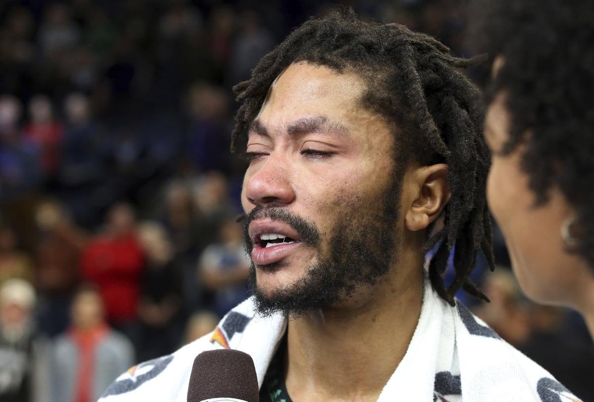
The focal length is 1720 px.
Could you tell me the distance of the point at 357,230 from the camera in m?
5.11

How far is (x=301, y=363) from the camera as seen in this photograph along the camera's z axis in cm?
545

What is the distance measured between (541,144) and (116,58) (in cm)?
2062

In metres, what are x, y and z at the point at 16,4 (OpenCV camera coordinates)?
(-4.20, -2.94, 25.72)

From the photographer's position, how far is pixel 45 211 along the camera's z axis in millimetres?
18625

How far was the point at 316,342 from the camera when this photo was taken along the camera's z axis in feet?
17.6

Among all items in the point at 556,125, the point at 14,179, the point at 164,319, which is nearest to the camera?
the point at 556,125

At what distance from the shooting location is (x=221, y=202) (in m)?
17.2

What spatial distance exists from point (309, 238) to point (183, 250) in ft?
39.5

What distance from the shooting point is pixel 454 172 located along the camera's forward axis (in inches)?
209

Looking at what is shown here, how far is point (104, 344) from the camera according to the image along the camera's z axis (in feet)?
47.0

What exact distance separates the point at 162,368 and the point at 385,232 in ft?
3.03

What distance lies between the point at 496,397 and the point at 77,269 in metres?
12.7

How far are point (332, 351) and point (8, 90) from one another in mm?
18603

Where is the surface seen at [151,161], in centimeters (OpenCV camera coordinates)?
(-184, -50, 2180)

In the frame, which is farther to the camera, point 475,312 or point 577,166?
point 475,312

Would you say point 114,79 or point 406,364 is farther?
point 114,79

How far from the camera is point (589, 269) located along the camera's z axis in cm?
349

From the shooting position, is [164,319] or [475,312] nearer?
[475,312]

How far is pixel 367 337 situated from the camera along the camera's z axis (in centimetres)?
528

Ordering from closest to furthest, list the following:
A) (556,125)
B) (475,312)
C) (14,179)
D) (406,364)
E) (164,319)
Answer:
(556,125)
(406,364)
(475,312)
(164,319)
(14,179)

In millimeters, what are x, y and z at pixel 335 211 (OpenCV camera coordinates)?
(114, 30, 5055)

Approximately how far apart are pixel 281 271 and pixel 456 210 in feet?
2.15
